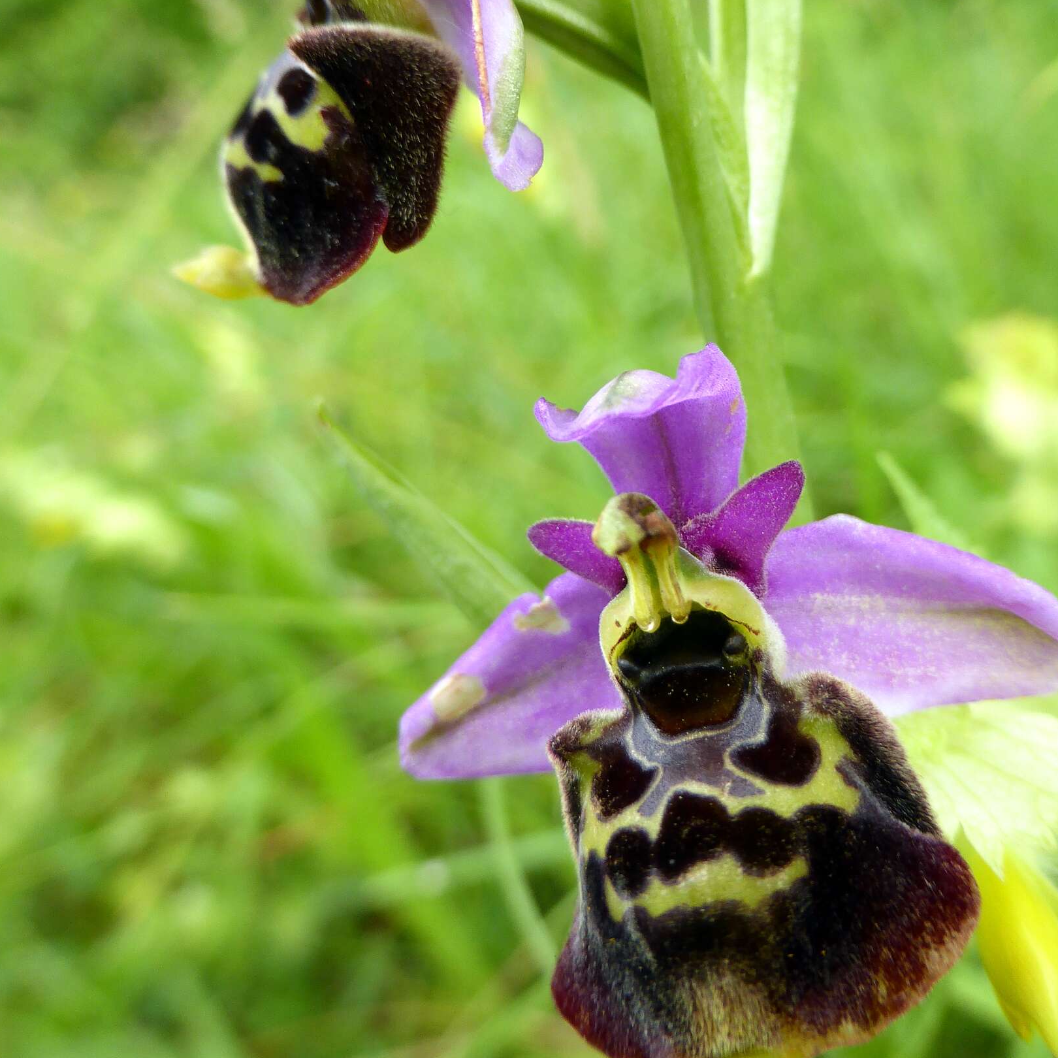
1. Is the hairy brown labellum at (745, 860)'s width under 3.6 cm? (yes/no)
Yes
